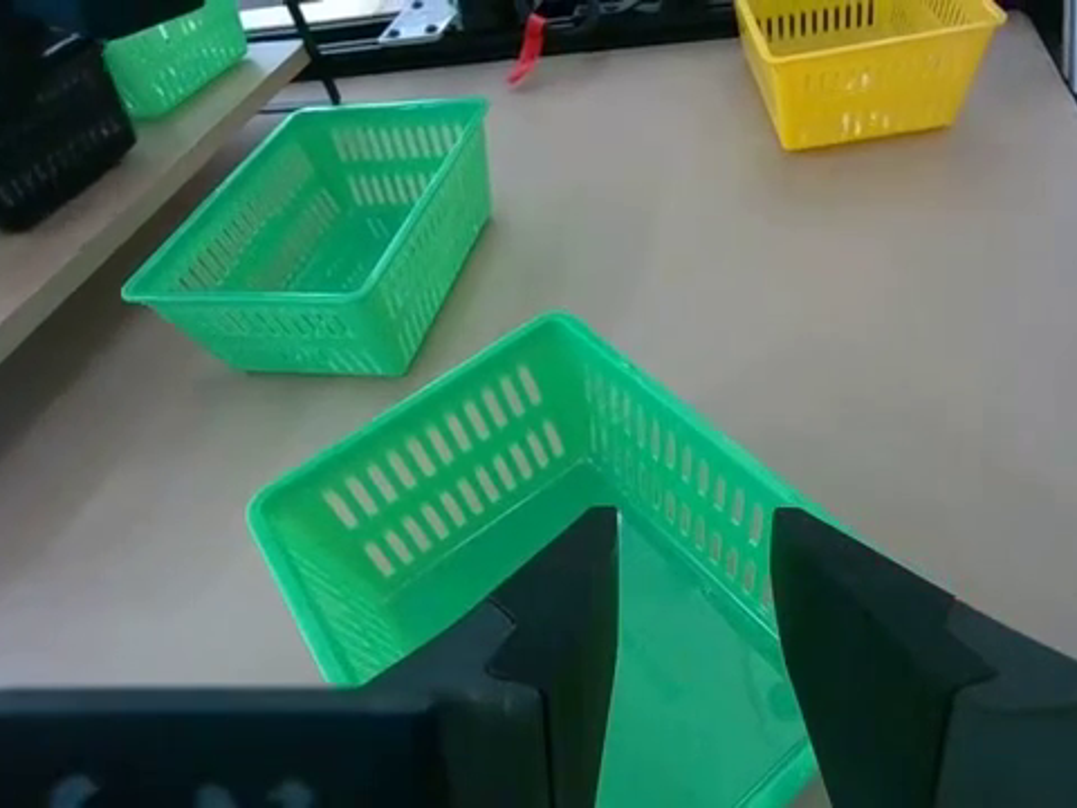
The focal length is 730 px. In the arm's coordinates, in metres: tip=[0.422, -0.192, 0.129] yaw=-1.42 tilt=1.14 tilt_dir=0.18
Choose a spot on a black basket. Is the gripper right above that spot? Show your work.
Black basket: pixel (19, 158)
Spot straight below the gripper: below the picture
Offset right in the picture ≈ -0.310 m
Offset up in the picture ≈ 0.269 m
Picture right, in the arm's axes = (cos(yaw), sin(yaw)) = (cos(-1.42), sin(-1.42)) = (0.150, -0.989)
Picture up, in the arm's axes = (-sin(yaw), cos(yaw)) = (0.989, 0.150)
Move = offset right × picture right + offset up × picture up = -0.310 × (0.150, -0.989) + 0.269 × (0.989, 0.150) = (0.220, 0.347) m
New position = tip + move = (0.422, -0.192) + (0.220, 0.347) = (0.642, 0.155) m
Distance to move = √(0.220² + 0.347²) = 0.411 m
Lined up (within 0.02 m)? 0.411 ≥ 0.02, so no
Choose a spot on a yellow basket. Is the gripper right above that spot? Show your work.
Yellow basket: pixel (860, 63)
Spot straight below the gripper: below the picture
Offset right in the picture ≈ 0.104 m
Offset up in the picture ≈ 0.325 m
Picture right, in the arm's axes = (cos(yaw), sin(yaw)) = (cos(-1.42), sin(-1.42)) = (0.150, -0.989)
Picture up, in the arm's axes = (-sin(yaw), cos(yaw)) = (0.989, 0.150)
Move = offset right × picture right + offset up × picture up = 0.104 × (0.150, -0.989) + 0.325 × (0.989, 0.150) = (0.337, -0.054) m
New position = tip + move = (0.422, -0.192) + (0.337, -0.054) = (0.759, -0.246) m
Distance to move = √(0.337² + (-0.054)²) = 0.341 m
Lined up (within 0.02 m)? 0.341 ≥ 0.02, so no
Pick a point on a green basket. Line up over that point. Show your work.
Green basket: pixel (387, 155)
Spot straight below the gripper: below the picture
Offset right in the picture ≈ -0.150 m
Offset up in the picture ≈ 0.314 m
Picture right, in the arm's axes = (cos(yaw), sin(yaw)) = (cos(-1.42), sin(-1.42)) = (0.150, -0.989)
Picture up, in the arm's axes = (-sin(yaw), cos(yaw)) = (0.989, 0.150)
Move = offset right × picture right + offset up × picture up = -0.150 × (0.150, -0.989) + 0.314 × (0.989, 0.150) = (0.288, 0.195) m
New position = tip + move = (0.422, -0.192) + (0.288, 0.195) = (0.710, 0.003) m
Distance to move = √(0.288² + 0.195²) = 0.348 m
Lined up already (within 0.02 m)? 0.348 ≥ 0.02, so no
